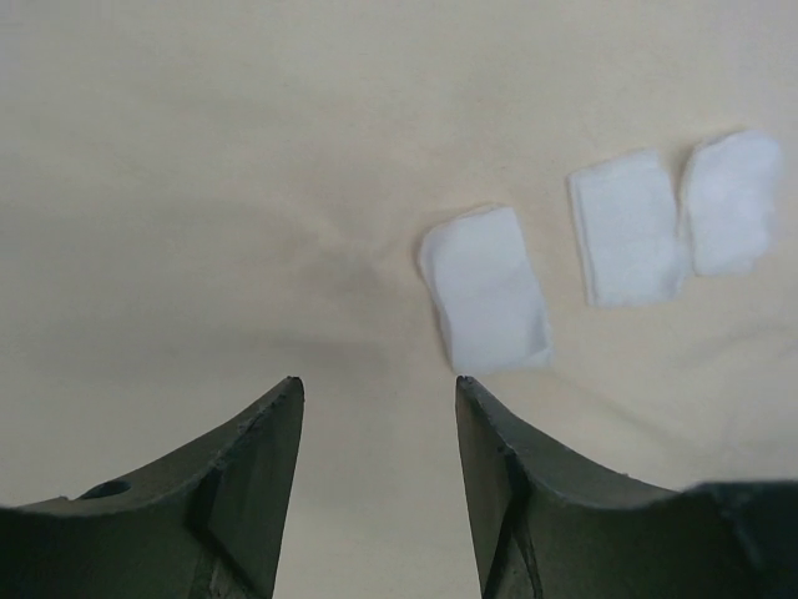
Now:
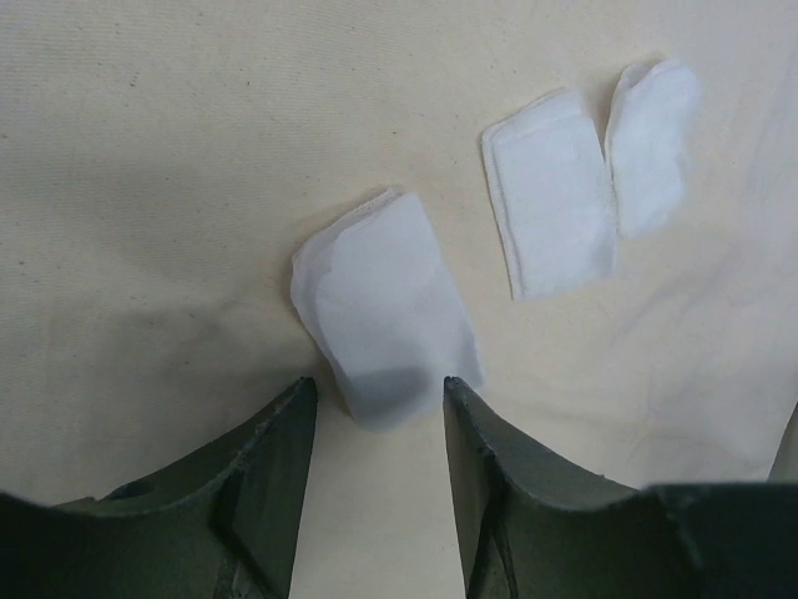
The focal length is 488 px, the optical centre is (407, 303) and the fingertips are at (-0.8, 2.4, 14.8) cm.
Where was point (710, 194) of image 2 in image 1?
out of view
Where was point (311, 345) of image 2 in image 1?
[427, 295]
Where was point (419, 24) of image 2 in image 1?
[528, 99]
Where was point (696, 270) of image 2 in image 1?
[788, 320]
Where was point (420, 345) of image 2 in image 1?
[502, 318]
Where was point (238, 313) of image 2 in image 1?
[385, 263]
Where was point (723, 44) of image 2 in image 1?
out of view
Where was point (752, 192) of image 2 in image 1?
out of view
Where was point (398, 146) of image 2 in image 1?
[505, 176]
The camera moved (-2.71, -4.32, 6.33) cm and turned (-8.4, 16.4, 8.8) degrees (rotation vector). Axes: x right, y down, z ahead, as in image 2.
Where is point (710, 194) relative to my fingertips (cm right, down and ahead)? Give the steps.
Match in image 1: out of view, so can't triangulate
Depth by eye ≈ 25.2 cm
Right of the camera ≈ 15.9 cm
Down from the camera ≈ -5.7 cm
From the fingertips = (right, down, depth) − fingertips = (15.9, -5.7, 25.2) − (-0.8, 2.4, 14.8) = (16.7, -8.1, 10.4) cm
Is that point where the fingertips would close? no
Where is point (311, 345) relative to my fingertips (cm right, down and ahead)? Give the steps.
Match in image 1: (427, 295)
Lens distortion: small
Corrected for the turn = (427, 295) rotated by (8.4, -16.4, -8.8) degrees = (277, 229)
Shift in y = 229 − 345 = -116 px
Pixels from centre = 229 − 303 = -74 px
Depth = (focal length × move down − pixels from centre × move ahead) / shift = (488 × (-4.32) − (-74) × 6.33) / (-116) = (-2108.16 − (-468.42)) / (-116) = -1639.74 / (-116) = 14.1 cm
Right of the camera = (x − centre x) × depth / focal length = (311 − 407) × 14.1 / 488 = -2.8 cm
Down from the camera = (y − centre y) × depth / focal length = (345 − 303) × 14.1 / 488 = 1.2 cm
From the fingertips = (right, down, depth) − fingertips = (-2.8, 1.2, 14.1) − (-0.8, 2.4, 14.8) = (-2.0, -1.2, -0.7) cm
Is that point where the fingertips would close? maybe
